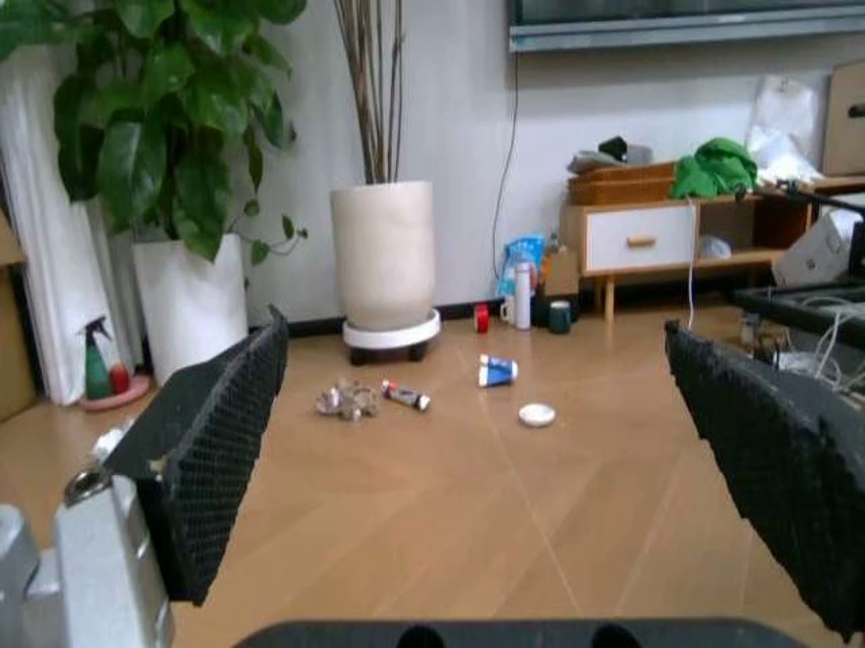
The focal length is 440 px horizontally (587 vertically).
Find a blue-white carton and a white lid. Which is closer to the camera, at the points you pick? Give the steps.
Blue-white carton: pixel (496, 370), depth ≈ 139.7 cm
White lid: pixel (537, 413), depth ≈ 116.8 cm
Depths: 116.8 < 139.7
Closer: white lid
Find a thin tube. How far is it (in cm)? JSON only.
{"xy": [406, 394], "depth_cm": 133.9}
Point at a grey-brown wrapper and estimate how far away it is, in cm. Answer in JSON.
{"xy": [348, 400], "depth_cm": 128.7}
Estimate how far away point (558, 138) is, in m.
2.08
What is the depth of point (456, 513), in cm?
86.7
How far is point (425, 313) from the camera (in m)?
1.68
